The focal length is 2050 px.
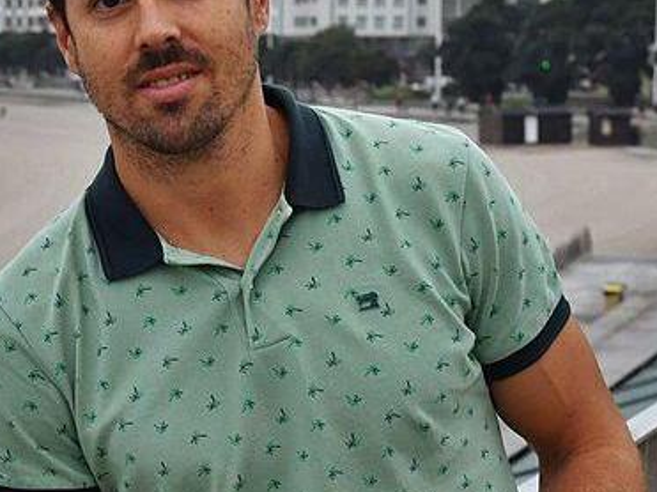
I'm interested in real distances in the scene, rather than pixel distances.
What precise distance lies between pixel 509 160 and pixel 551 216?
18.0 metres

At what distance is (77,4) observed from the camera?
2069 mm

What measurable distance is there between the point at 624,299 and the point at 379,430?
2592 centimetres

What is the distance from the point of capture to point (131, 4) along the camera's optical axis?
205 centimetres

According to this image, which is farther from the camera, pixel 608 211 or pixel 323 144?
pixel 608 211

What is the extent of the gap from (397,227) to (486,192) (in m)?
0.13

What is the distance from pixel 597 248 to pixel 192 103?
1406 inches

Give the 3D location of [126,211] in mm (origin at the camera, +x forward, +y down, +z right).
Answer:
(2025, -35, -200)

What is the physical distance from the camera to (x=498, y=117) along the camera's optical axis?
235ft

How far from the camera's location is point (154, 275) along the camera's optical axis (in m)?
2.01

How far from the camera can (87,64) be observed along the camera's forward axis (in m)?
2.06

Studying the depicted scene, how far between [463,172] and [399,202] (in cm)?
9

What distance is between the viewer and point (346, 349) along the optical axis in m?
1.98

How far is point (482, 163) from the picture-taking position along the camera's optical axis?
7.19ft

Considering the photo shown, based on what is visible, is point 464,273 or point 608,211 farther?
point 608,211

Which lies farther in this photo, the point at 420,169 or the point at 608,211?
the point at 608,211

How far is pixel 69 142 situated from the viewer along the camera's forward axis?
7390 centimetres

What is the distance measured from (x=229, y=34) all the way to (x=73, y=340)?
13.6 inches

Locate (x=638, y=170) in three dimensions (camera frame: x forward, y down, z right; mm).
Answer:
(58357, -2062, 8519)

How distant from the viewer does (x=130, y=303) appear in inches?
78.4

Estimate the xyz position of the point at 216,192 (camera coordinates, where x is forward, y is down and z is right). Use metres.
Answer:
(2.06, -0.05, -0.11)
